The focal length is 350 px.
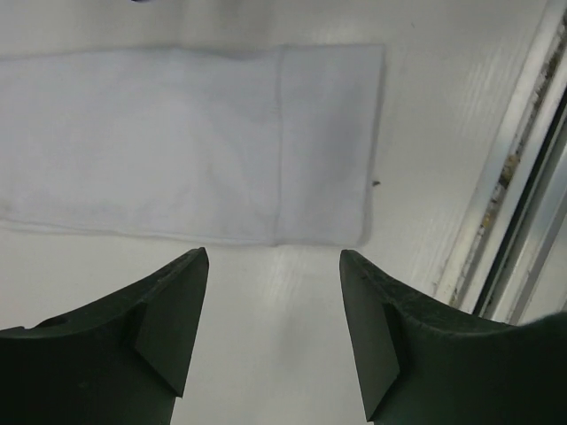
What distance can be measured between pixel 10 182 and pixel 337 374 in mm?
353

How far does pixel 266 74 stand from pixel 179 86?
0.239 ft

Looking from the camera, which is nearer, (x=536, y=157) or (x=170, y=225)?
(x=536, y=157)

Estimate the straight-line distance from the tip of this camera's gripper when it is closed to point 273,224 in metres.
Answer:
0.13

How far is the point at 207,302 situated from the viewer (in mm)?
306

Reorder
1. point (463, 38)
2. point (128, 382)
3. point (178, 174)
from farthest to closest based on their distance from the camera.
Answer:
point (178, 174) > point (463, 38) > point (128, 382)

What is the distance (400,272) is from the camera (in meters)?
0.27

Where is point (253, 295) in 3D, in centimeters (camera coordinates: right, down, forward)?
(-2.7, 6.6, 29.6)

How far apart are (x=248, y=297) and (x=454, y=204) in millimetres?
180

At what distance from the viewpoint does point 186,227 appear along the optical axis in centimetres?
29.7

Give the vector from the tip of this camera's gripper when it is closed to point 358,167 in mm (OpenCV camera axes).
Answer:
(60, -54, 111)

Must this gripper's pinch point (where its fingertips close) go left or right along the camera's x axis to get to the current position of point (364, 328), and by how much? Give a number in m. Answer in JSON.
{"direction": "right", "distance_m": 0.030}

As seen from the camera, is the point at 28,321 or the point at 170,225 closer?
the point at 170,225

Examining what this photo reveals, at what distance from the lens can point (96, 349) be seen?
6.5 centimetres

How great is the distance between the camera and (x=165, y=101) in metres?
0.28

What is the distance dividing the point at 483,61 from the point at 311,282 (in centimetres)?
20.0

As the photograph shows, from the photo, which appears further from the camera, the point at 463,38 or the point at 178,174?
the point at 178,174

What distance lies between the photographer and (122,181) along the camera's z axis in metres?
0.30

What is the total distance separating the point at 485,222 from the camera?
24.8 cm

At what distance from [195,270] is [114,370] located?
0.211 feet

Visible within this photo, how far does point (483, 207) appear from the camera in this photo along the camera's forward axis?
24.7cm

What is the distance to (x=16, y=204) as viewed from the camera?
0.33 m

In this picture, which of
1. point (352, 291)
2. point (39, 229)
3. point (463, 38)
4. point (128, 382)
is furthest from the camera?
point (39, 229)

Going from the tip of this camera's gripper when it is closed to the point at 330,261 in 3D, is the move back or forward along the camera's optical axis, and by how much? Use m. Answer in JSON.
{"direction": "forward", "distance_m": 0.127}

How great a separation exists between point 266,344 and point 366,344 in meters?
0.21

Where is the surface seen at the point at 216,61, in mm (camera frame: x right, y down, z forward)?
(-54, -122, 269)

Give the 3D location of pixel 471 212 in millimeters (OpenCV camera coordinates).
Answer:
(134, -4, 249)
